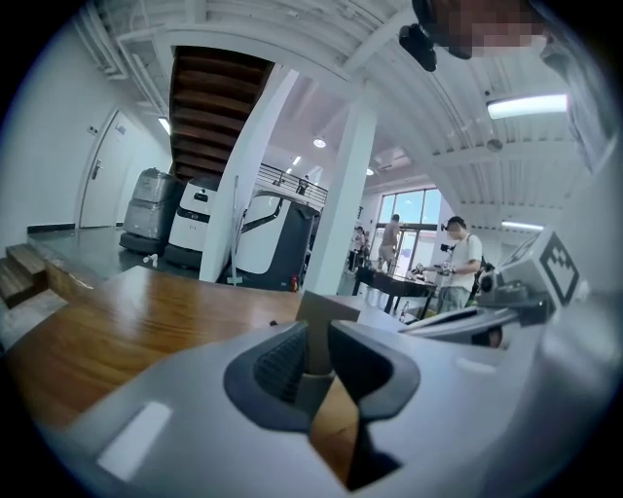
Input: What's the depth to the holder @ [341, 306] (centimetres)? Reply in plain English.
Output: From the lens, the holder @ [341, 306] is about 18.1 centimetres away.
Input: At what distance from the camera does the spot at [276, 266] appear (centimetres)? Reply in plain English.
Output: The distance between the lens and the spot at [276, 266] is 135.3 centimetres.
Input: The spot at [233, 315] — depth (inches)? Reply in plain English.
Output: Relative to the camera, the spot at [233, 315] sits at a depth of 12.7 inches.
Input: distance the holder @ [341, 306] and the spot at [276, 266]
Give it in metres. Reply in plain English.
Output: The straight-line distance between the holder @ [341, 306] and the spot at [276, 266] is 1.235 metres.
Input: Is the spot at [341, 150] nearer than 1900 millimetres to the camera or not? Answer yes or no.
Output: yes
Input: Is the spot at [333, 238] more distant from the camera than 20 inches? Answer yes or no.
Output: yes
